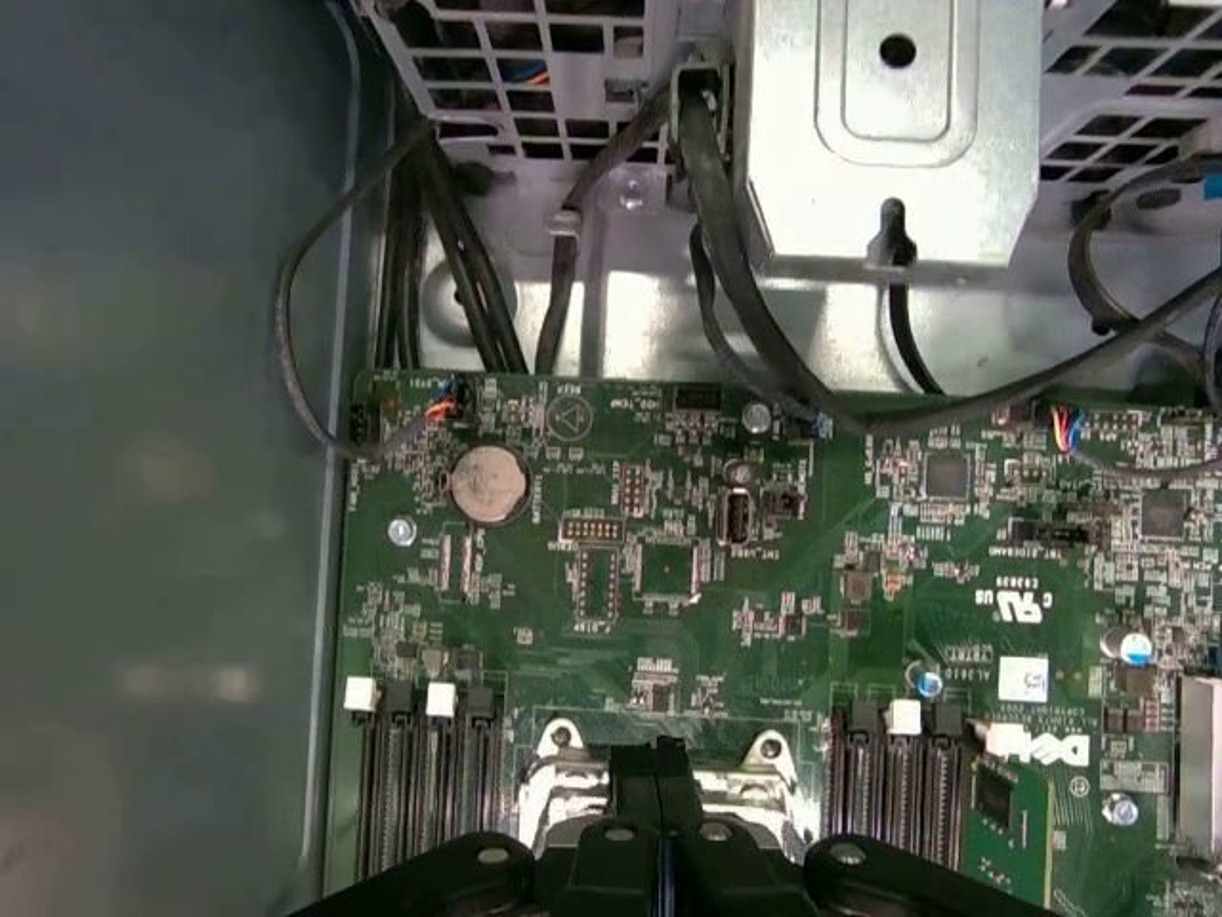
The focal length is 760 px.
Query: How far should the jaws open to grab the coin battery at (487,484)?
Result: About 0.020 m across.
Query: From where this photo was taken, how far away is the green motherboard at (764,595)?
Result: The depth is 0.203 m.
